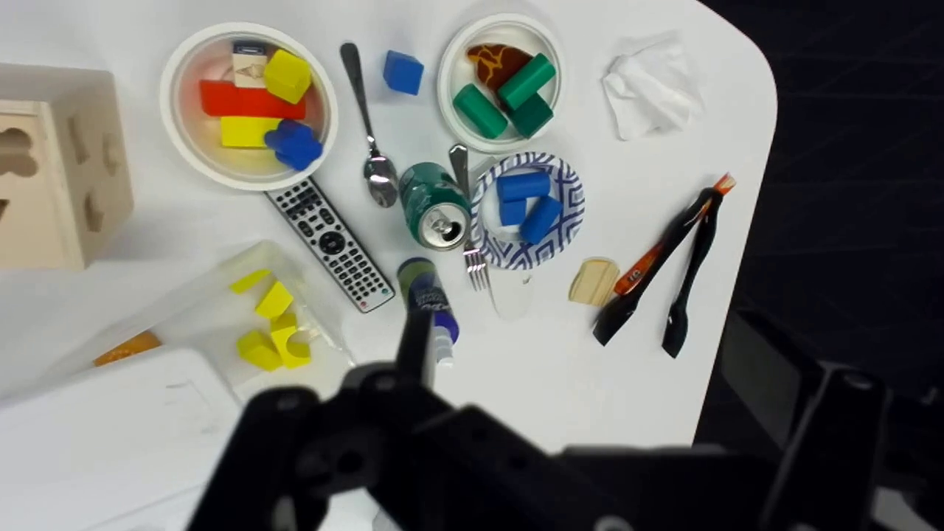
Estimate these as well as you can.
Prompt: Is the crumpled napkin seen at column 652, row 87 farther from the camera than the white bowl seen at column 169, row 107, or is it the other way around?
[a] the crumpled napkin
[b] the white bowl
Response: a

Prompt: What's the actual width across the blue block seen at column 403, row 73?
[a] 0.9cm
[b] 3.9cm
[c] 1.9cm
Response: b

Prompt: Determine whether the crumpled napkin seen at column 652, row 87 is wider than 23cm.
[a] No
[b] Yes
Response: a

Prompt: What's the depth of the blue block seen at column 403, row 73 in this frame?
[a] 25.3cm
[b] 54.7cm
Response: b

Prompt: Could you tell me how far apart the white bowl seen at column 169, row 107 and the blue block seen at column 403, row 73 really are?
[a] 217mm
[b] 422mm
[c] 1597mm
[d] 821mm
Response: a

